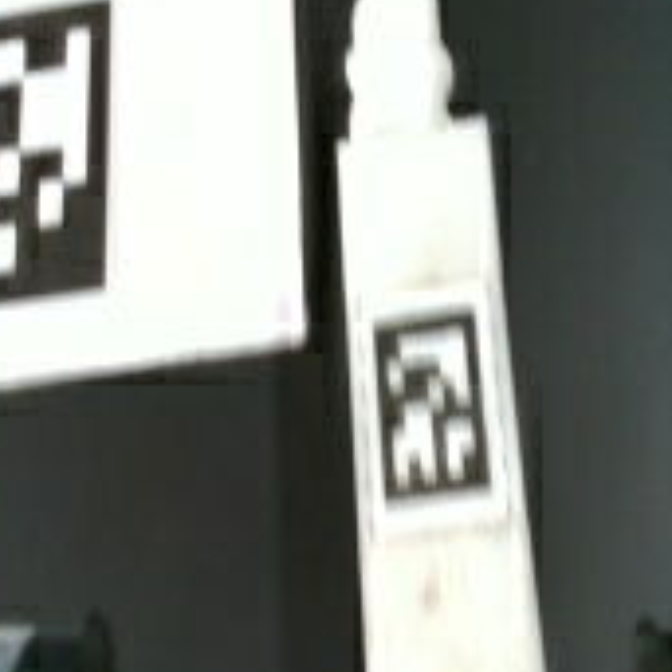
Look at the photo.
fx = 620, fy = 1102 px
camera to the spot at [560, 638] distance pls
Options: 0.256 metres | 0.135 metres | 0.484 metres
Answer: 0.135 metres
Estimate how far the spot at [60, 316] lies from the spot at [174, 477] in the physical scene.
Options: 0.038 metres | 0.026 metres
Answer: 0.038 metres
Distance between the spot at [269, 351] and the spot at [560, 638] please
Options: 0.162 metres | 0.075 metres
Answer: 0.075 metres
How far does the spot at [174, 477] lie from the point of view of this shot?
Options: 0.367 metres | 0.145 metres | 0.231 metres
Answer: 0.145 metres
Looking at this photo, what's the depth of the spot at [60, 316]?
Options: 0.257 metres | 0.430 metres | 0.154 metres | 0.092 metres
Answer: 0.154 metres
please estimate depth for the spot at [528, 151]
Options: 0.157 metres | 0.076 metres | 0.037 metres | 0.018 metres
Answer: 0.157 metres
Camera-to-spot at [269, 351] range?
Options: 0.150 metres | 0.102 metres
Answer: 0.150 metres
